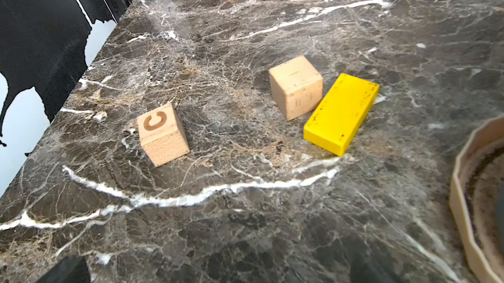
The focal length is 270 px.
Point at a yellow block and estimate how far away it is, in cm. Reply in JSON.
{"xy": [336, 120], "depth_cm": 18.5}
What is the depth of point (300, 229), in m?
0.16
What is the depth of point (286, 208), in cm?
17.1
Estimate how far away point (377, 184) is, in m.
0.17
